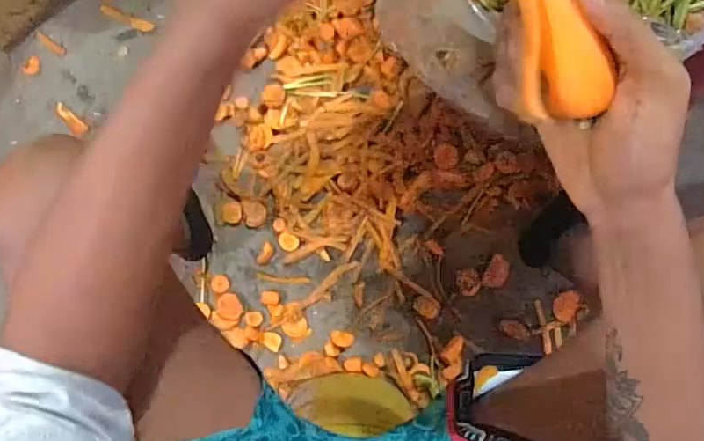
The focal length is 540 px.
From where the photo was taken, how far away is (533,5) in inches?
8.32

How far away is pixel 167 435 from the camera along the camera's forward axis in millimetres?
363

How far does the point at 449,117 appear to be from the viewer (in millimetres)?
835

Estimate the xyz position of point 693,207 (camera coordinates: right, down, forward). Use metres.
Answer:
(0.615, -0.036, 0.834)

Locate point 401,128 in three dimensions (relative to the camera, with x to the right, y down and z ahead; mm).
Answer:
(77, -143, 833)

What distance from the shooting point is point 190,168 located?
0.268 metres

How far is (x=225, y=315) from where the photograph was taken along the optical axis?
32.79 inches

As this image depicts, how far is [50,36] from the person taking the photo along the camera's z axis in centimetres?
81.4

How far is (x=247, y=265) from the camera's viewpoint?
2.775 ft

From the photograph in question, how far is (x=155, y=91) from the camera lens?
0.229 m

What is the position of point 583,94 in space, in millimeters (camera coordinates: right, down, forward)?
(102, -57, 219)

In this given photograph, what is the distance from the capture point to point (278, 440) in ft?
1.413
